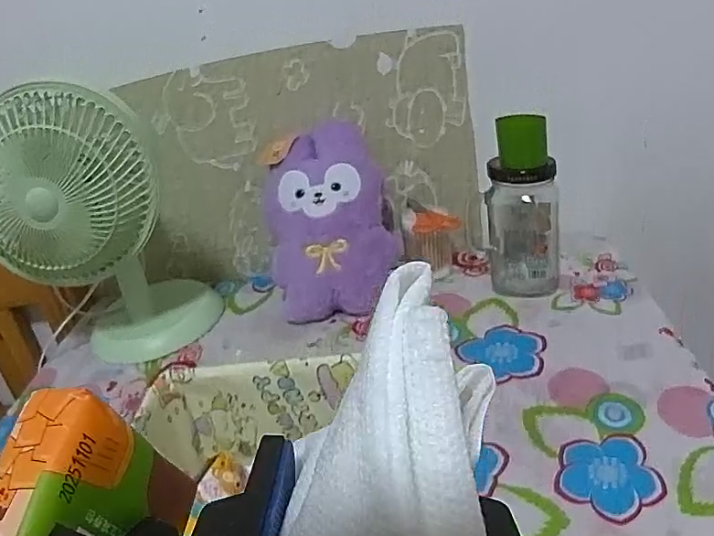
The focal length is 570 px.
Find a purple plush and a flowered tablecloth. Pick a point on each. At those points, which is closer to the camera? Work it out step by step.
Purple plush: at (326, 234), depth ≈ 58.2 cm
Flowered tablecloth: at (633, 417), depth ≈ 39.8 cm
Compare the depths: 39.8 < 58.2
Closer: flowered tablecloth
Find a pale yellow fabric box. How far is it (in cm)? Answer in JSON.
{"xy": [249, 399], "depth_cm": 38.0}
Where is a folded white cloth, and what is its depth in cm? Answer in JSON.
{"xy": [404, 490], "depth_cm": 6.6}
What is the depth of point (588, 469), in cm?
36.2
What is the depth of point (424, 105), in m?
0.63
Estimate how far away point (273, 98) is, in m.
0.63
